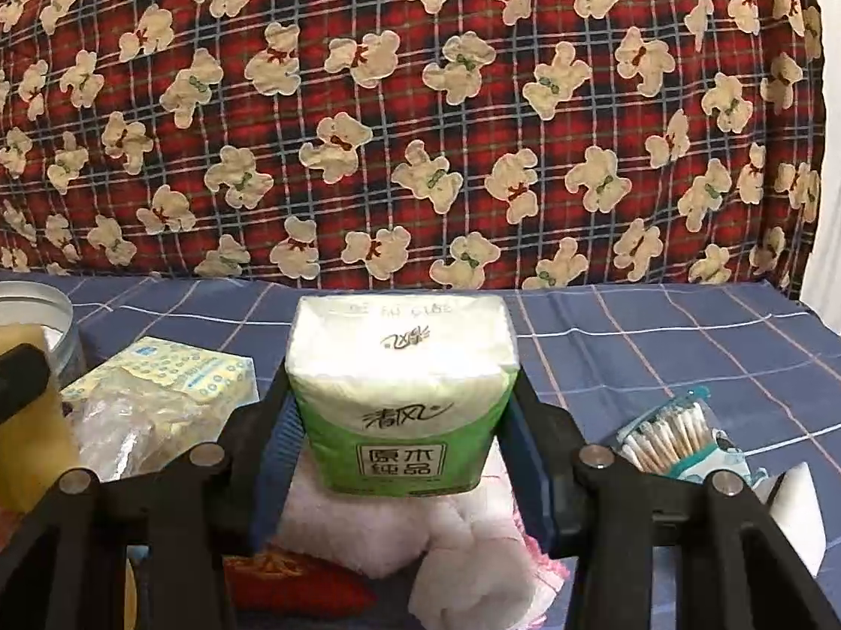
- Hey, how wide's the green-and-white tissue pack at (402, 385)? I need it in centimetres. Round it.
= 5
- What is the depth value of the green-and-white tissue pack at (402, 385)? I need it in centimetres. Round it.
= 9
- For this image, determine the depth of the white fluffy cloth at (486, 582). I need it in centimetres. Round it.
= 12
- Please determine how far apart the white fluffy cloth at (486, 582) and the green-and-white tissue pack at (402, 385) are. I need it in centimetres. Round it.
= 10
